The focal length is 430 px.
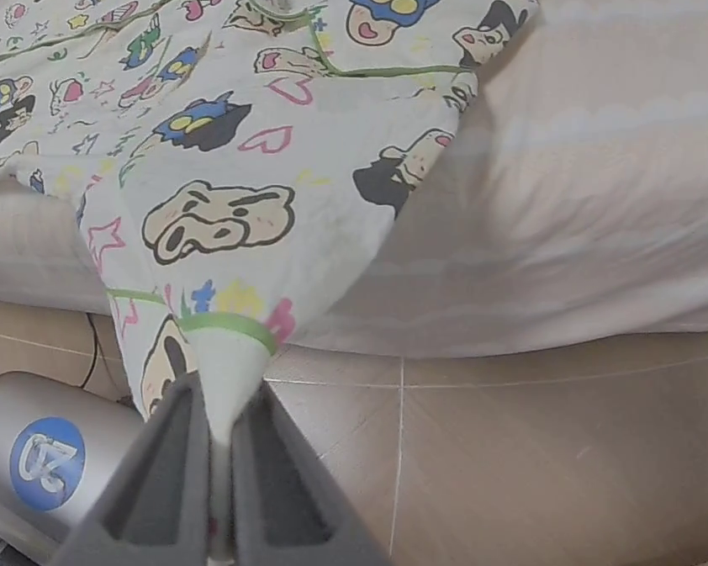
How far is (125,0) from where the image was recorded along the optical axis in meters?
0.317

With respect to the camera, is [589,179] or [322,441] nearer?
[589,179]

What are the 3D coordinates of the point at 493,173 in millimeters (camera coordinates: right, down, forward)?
(75, -53, 231)

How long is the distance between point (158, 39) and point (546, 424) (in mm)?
618

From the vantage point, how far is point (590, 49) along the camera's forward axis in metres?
0.233

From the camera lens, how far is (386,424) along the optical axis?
0.600m

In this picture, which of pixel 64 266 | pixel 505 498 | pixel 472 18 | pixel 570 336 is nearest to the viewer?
pixel 472 18

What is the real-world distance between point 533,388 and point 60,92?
64.0 cm

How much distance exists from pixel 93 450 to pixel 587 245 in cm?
43.4

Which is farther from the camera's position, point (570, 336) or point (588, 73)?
point (570, 336)

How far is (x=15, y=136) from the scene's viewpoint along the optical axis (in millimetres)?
265

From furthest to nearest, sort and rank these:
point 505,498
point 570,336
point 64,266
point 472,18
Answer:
1. point 505,498
2. point 570,336
3. point 64,266
4. point 472,18

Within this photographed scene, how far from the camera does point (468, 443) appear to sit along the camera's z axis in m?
0.582

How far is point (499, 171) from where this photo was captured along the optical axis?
0.755 feet

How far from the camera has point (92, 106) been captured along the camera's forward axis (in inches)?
9.89

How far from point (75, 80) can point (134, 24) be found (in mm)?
73

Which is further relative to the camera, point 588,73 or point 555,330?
point 555,330

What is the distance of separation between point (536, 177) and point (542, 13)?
0.113m

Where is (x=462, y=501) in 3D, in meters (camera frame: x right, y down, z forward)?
(0.143, 0.272, 0.560)

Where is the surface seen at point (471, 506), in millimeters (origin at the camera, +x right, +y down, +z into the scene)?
(154, 278, 556)

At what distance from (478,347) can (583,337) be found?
8.5cm

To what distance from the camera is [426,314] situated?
33.0 cm

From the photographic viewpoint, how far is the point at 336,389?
0.620 metres
